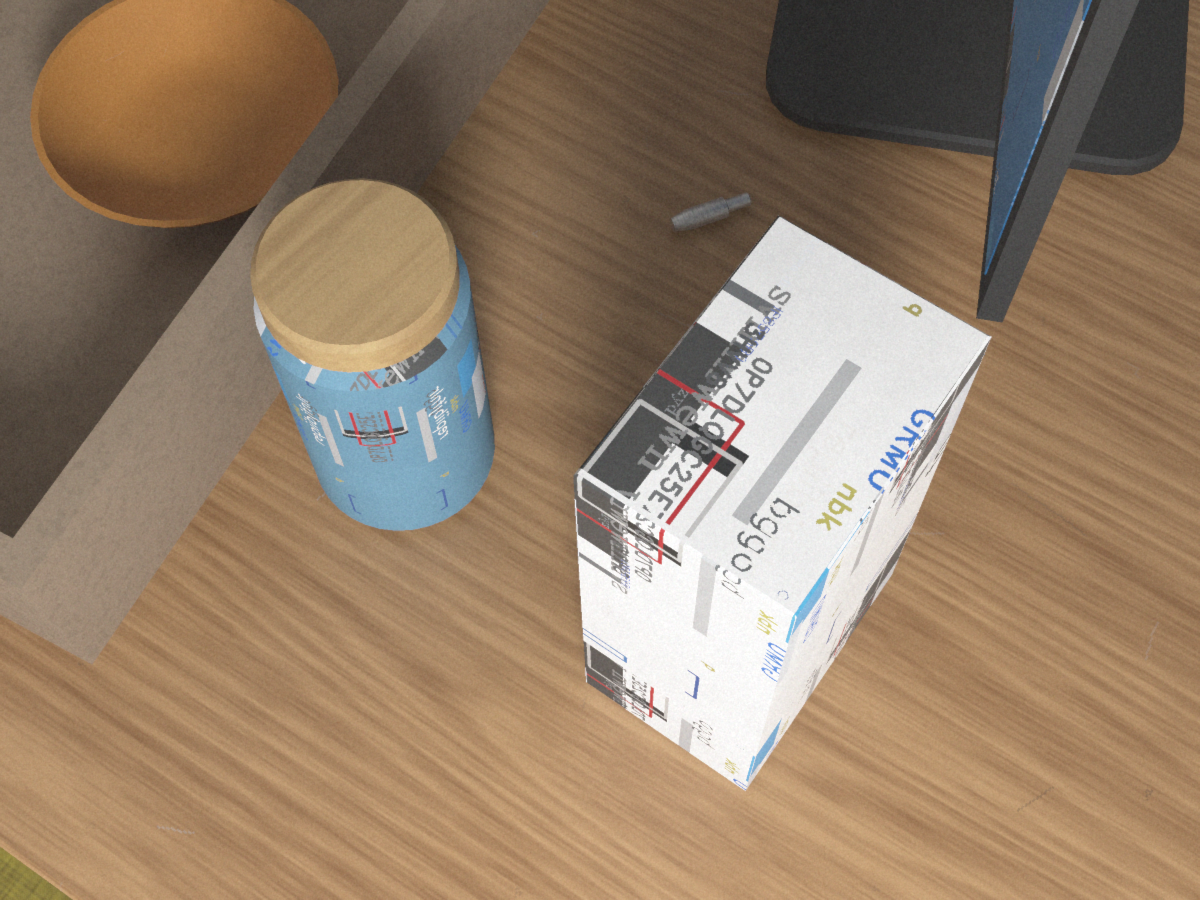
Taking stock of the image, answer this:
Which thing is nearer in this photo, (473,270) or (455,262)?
(455,262)

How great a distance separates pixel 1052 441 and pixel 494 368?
0.694ft

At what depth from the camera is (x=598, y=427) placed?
1.998 ft

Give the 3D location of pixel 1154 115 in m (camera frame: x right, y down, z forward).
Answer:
(0.224, -0.135, 0.656)

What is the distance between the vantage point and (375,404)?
0.496 metres

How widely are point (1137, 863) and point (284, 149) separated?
417mm

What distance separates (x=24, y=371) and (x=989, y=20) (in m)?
0.415

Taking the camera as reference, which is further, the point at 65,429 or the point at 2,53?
the point at 2,53

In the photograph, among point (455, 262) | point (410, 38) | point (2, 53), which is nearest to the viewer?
point (455, 262)

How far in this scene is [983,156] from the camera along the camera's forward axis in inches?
25.98

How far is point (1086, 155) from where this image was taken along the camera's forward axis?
0.648 metres

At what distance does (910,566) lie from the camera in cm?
58.3

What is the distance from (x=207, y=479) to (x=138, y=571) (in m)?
0.042

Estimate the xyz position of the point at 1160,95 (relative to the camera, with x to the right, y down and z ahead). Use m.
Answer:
(0.228, -0.144, 0.660)

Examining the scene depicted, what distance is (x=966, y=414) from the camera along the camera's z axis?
2.000ft

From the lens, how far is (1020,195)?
0.443 m

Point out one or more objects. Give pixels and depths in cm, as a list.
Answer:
- box [763, 493]: 40.6 cm
- bowl [180, 106]: 66.7 cm

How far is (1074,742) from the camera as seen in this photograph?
55.5 centimetres
